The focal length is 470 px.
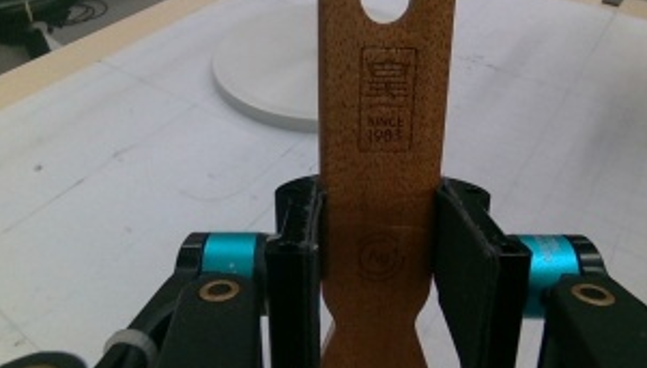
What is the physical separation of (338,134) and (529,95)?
367 mm

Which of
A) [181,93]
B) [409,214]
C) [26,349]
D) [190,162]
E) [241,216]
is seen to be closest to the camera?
[409,214]

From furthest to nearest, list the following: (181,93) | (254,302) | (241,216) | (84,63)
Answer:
(84,63) → (181,93) → (241,216) → (254,302)

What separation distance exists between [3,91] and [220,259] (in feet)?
1.44

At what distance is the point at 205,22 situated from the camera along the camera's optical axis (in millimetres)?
503

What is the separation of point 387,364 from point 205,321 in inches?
1.98

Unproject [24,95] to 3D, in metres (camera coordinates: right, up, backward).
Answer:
(-0.259, 0.076, -0.409)

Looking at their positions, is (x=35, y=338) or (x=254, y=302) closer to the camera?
(x=254, y=302)

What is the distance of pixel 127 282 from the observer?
27.0cm

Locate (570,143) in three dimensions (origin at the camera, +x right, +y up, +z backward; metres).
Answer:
(0.192, 0.032, -0.357)

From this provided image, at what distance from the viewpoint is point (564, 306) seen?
0.213 ft

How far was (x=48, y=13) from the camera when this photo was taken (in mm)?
1063

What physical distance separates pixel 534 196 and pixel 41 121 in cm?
38.3

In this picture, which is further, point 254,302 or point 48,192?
point 48,192

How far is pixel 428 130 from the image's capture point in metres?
0.09

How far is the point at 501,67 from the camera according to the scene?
43.6 centimetres

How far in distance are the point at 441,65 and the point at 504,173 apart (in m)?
0.27

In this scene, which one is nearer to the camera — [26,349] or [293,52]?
[26,349]

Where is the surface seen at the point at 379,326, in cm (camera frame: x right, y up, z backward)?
(1.2, -3.0, -9.7)

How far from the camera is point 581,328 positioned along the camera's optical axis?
2.37 inches

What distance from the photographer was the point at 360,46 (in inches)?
3.28

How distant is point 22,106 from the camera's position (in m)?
0.40
